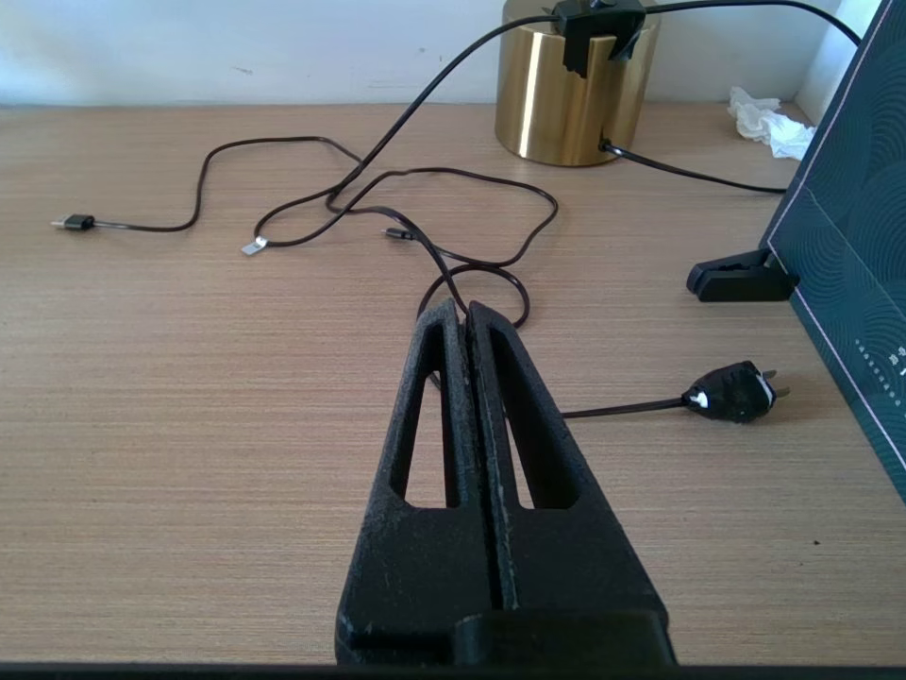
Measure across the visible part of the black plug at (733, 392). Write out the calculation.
Physical span: about 3.1 cm
Opposite edges: (722, 369), (748, 421)
Span in pixels = sqrt((748 - 722)^2 + (421 - 369)^2) = 58 px
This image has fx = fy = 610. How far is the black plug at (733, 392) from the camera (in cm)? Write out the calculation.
Depth = focal length * physical span / span in pixels = 610 * 3.1 / 58 = 32.6 cm
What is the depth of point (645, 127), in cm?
54.9
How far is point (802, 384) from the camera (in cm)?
35.8
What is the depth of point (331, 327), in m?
0.385
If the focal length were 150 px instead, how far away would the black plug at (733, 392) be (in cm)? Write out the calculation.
Depth = focal length * physical span / span in pixels = 150 * 3.1 / 58 = 8.0 cm
